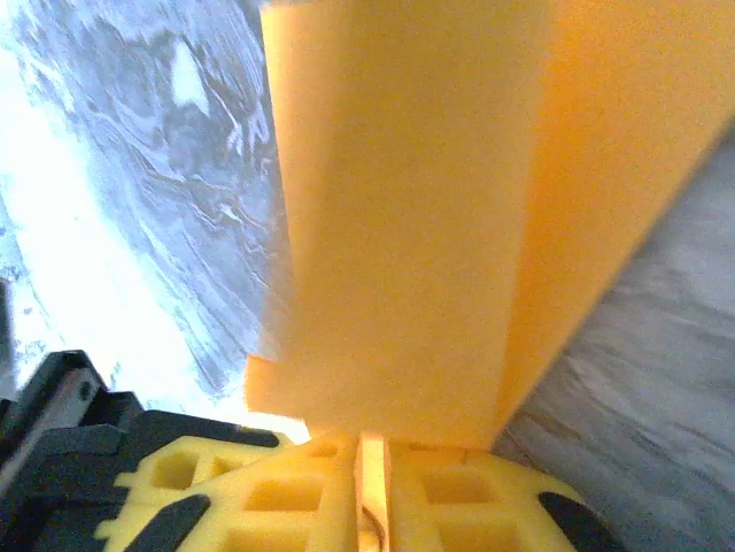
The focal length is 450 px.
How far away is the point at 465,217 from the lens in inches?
2.60

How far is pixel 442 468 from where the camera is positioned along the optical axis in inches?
2.82

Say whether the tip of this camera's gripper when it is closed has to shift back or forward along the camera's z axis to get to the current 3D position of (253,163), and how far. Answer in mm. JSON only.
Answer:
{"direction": "forward", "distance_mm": 18}

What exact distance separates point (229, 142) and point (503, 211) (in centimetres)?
8.1

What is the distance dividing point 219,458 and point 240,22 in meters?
0.11

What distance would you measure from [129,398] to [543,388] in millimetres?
138

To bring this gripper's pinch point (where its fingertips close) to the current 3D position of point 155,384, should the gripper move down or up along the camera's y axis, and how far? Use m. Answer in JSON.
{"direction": "down", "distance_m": 0.026}

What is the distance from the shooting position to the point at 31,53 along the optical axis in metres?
0.23

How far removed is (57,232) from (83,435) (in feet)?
0.94

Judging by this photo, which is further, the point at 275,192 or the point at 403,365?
the point at 275,192

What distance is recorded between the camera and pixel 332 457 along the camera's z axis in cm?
7.6

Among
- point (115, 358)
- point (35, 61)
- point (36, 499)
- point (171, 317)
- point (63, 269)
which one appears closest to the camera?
point (36, 499)

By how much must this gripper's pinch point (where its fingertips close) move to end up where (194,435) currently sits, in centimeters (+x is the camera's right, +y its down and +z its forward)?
(-4.8, 0.7, 2.7)

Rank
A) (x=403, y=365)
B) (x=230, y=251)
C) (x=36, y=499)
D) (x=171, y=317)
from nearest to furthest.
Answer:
1. (x=403, y=365)
2. (x=36, y=499)
3. (x=230, y=251)
4. (x=171, y=317)

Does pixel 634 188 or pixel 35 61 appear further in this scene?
pixel 35 61

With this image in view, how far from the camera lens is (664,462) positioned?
0.06 m

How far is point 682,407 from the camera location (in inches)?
2.22

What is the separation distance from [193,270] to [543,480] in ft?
0.44

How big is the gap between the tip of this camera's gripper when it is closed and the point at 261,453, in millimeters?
43

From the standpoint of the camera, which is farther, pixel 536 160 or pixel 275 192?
pixel 275 192

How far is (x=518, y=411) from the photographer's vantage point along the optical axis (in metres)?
0.07

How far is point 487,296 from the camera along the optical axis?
6.9 centimetres

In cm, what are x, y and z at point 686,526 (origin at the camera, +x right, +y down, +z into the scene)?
(4.3, 3.4, 6.1)

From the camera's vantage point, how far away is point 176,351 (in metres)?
0.21

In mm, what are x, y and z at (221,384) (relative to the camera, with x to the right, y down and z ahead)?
(-58, 43, 176)

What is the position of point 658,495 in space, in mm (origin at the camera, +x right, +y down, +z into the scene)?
(40, 31, 62)
